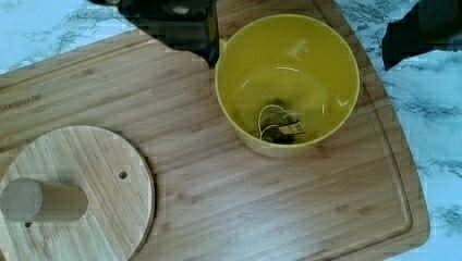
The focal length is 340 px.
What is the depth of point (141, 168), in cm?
30.0
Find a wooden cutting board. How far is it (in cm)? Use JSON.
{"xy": [329, 203], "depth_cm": 30.4}
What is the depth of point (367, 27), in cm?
36.8
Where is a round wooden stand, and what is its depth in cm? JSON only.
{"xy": [77, 187], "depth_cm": 29.4}
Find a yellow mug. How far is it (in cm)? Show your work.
Pixel: (288, 62)
Edge pixels: (229, 119), (345, 42)
Span in pixels = √((345 − 229)² + (119 − 42)²) = 139 px
Real span ≈ 12.2 cm
Distance from the camera = focal length × real span ÷ span in pixels = 340 × 12.2 ÷ 139 = 29.8 cm
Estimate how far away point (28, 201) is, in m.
0.23
